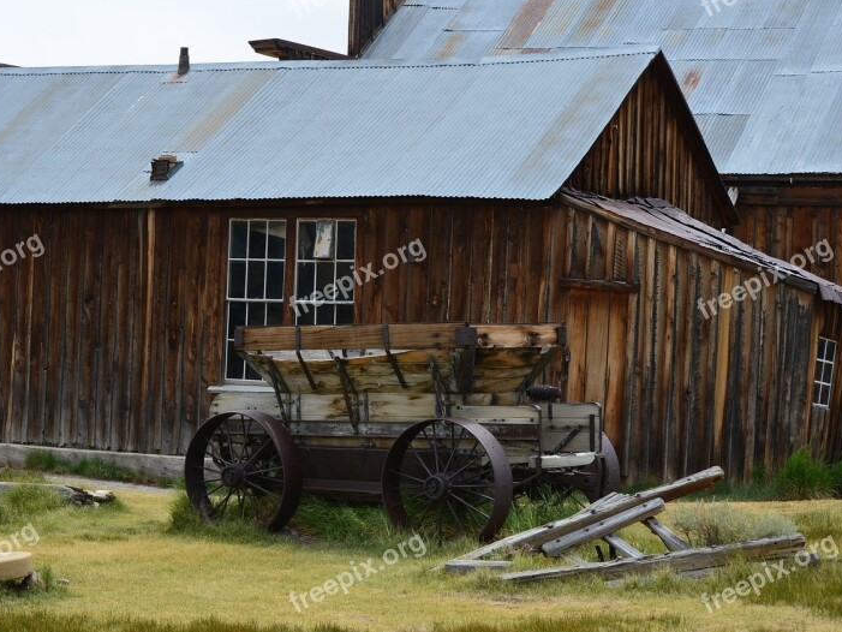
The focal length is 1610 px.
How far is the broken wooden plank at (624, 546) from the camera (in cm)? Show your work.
Edges: (605, 535), (638, 558)
Real size ≈ 27.2 cm
Size in the image = √((638 − 605)² + (558 − 535)²) = 40 px
Distance = focal length × real size / size in the image = 1610 × 27.2 / 40 = 1094.8 cm
